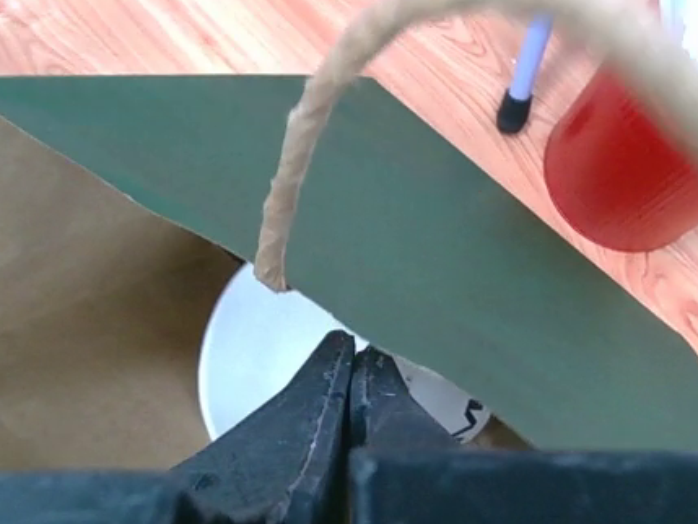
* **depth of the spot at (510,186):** 43.4 cm
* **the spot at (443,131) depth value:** 43.9 cm
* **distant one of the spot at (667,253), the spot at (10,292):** the spot at (667,253)
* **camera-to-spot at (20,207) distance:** 18.6 cm
